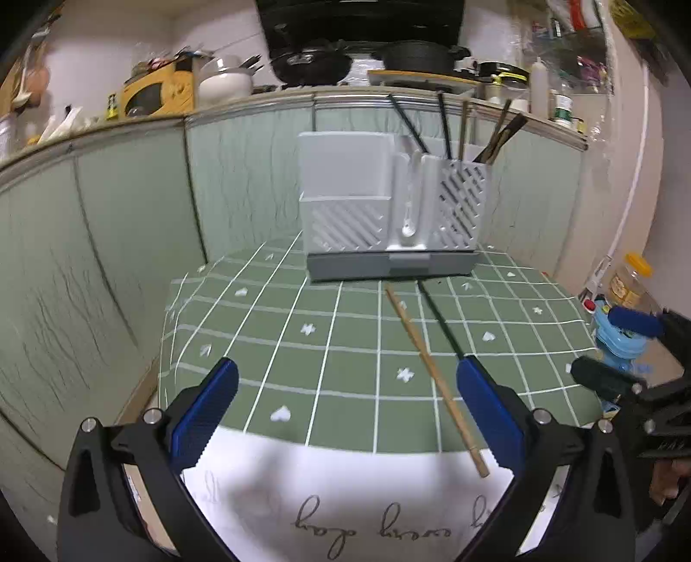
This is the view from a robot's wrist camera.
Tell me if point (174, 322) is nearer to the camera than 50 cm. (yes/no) Yes
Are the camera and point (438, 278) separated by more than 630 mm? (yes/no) No
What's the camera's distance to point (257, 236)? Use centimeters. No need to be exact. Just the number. 85
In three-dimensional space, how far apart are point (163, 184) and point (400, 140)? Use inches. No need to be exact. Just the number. 28
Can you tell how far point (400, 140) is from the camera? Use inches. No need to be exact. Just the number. 13
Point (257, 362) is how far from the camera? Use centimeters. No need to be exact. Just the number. 23
